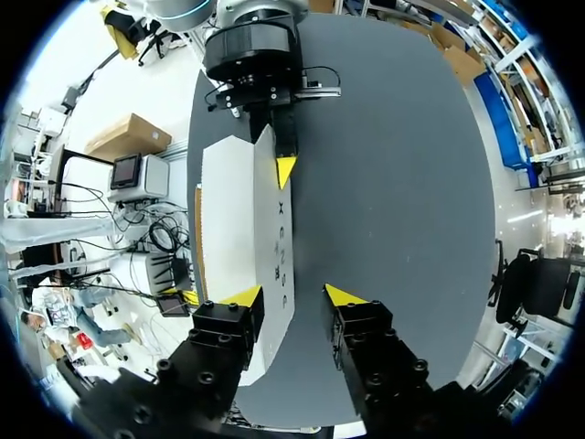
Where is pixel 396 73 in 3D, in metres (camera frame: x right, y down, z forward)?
(0.231, -0.333, 0.297)

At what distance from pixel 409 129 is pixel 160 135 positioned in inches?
53.37

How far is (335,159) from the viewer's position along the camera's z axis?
0.992 ft

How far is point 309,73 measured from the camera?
1.000 feet

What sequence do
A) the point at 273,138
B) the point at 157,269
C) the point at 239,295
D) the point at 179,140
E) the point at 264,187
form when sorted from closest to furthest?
the point at 239,295
the point at 264,187
the point at 273,138
the point at 157,269
the point at 179,140

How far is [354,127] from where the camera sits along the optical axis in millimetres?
301

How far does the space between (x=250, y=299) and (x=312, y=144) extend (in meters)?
0.271

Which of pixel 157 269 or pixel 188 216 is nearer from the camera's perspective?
pixel 188 216

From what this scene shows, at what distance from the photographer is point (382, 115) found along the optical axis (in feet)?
0.982

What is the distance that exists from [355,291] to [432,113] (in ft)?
1.337

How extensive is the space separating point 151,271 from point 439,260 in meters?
1.201

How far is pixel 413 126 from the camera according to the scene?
11.67 inches

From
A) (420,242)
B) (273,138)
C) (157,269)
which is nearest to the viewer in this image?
(273,138)

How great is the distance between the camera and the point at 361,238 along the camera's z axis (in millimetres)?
300

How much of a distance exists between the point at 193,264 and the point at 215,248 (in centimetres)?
22.4

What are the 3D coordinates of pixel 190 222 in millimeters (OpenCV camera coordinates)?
(-188, 5, 312)

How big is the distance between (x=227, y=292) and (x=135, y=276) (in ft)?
3.578

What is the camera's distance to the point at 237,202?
13.3 centimetres

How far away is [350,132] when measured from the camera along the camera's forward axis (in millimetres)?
302

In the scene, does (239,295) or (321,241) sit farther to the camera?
(321,241)

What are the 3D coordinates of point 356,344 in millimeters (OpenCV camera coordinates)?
(24, 49, 62)

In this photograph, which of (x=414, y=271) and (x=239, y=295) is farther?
(x=414, y=271)

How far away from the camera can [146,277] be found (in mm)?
770
